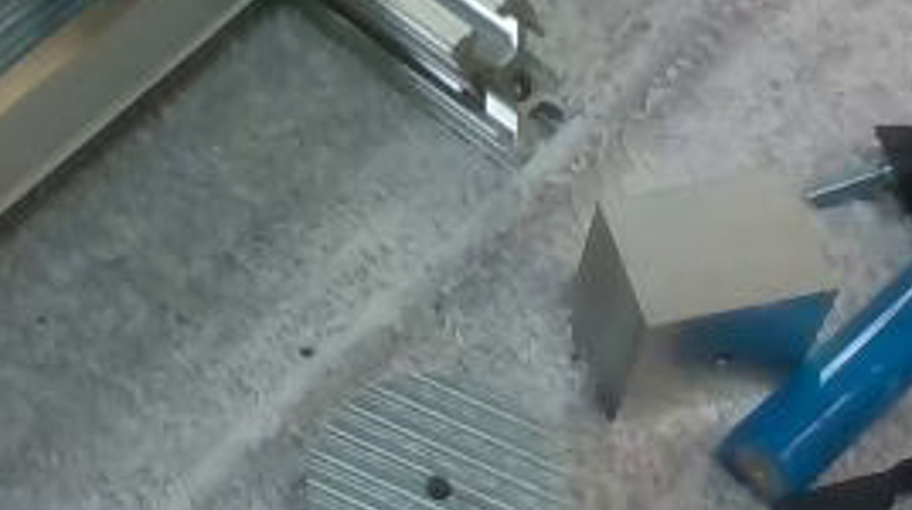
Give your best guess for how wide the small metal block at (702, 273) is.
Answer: 0.035 m
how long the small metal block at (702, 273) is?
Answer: 0.052 m
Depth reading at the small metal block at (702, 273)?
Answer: 0.399 m
